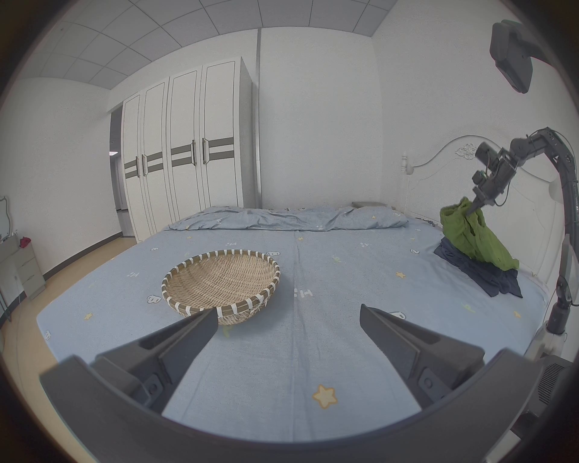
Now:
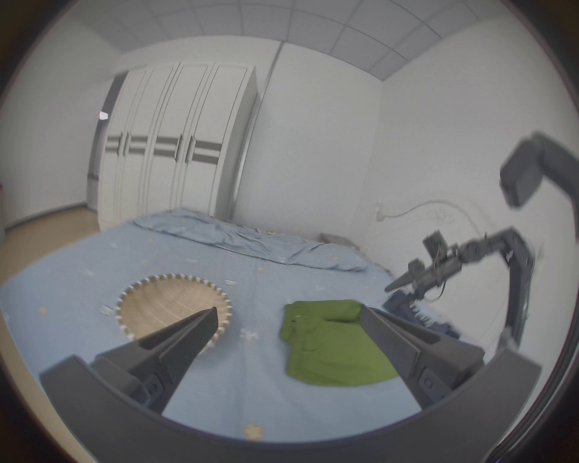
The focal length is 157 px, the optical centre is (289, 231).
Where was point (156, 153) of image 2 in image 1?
[174, 164]
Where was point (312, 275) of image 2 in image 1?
[354, 235]
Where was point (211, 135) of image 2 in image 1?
[221, 131]
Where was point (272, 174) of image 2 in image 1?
[289, 154]
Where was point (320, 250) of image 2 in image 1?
[356, 213]
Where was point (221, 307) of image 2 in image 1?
[268, 272]
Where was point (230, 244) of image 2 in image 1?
[265, 224]
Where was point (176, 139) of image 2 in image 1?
[189, 146]
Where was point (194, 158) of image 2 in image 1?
[211, 158]
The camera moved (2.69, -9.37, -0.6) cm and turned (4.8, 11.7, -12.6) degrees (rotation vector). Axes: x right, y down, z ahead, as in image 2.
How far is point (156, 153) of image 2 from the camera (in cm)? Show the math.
Match in image 1: (174, 164)
Lens distortion: too large to triangulate
Estimated depth ≈ 106.6 cm
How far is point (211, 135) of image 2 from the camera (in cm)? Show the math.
Match in image 1: (221, 131)
Lens distortion: too large to triangulate
Estimated depth ≈ 112.4 cm
